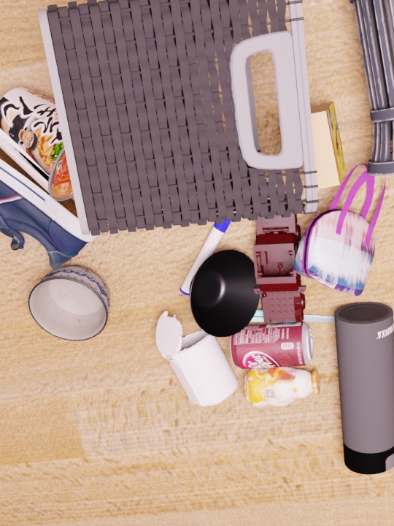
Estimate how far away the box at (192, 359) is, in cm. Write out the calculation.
Endpoints: (165, 311), (222, 401)
True span ~ 15.8 cm
Span in the image = sqrt((222 - 165)**2 + (401 - 311)**2) = 107 px
Focal length ~ 670 px
Depth = focal length * true span / span in the image = 670 * 15.8 / 107 = 98.9 cm
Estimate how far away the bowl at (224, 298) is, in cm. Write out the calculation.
Endpoints: (225, 249), (225, 336)
True span ~ 12.4 cm
Span in the image = 336 - 249 = 87 px
Depth = focal length * true span / span in the image = 670 * 12.4 / 87 = 95.5 cm
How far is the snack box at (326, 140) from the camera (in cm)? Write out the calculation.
Endpoints: (323, 103), (332, 187)
True span ~ 10.7 cm
Span in the image = sqrt((332 - 323)**2 + (187 - 103)**2) = 84 px
Depth = focal length * true span / span in the image = 670 * 10.7 / 84 = 85.3 cm
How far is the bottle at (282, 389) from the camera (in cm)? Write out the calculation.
Endpoints: (244, 386), (319, 386)
True span ~ 11.1 cm
Span in the image = 319 - 244 = 75 px
Depth = focal length * true span / span in the image = 670 * 11.1 / 75 = 99.2 cm
